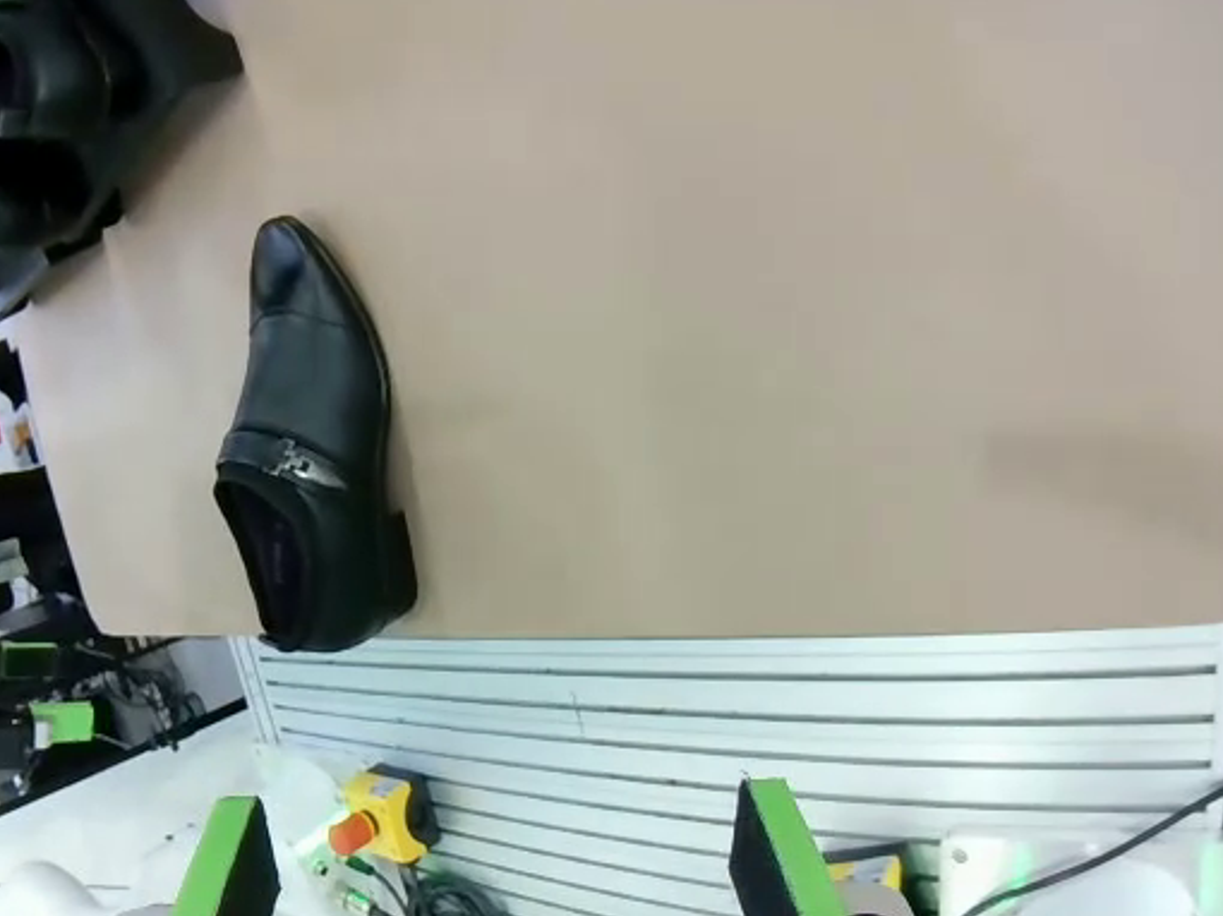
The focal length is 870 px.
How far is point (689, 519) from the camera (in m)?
0.418
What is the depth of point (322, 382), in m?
0.502
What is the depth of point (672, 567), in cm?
43.2
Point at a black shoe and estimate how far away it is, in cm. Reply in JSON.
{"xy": [22, 99], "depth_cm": 46.7}
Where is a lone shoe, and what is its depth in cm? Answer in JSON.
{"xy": [310, 483], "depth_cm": 49.4}
